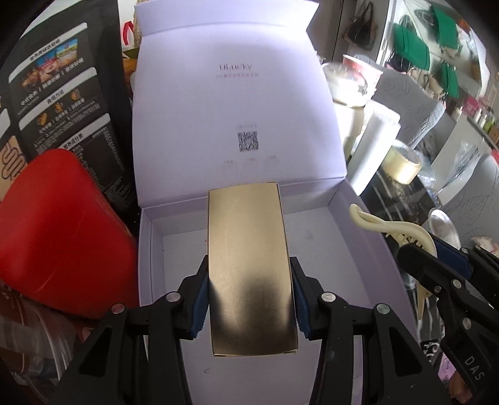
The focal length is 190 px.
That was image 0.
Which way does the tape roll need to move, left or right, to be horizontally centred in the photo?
Left.
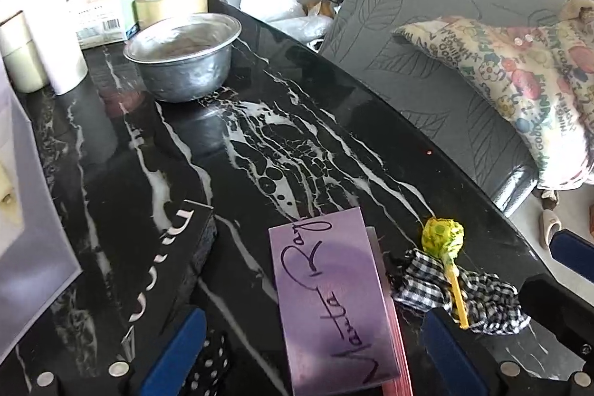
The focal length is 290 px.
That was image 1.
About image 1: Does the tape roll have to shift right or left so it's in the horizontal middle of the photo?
Right.
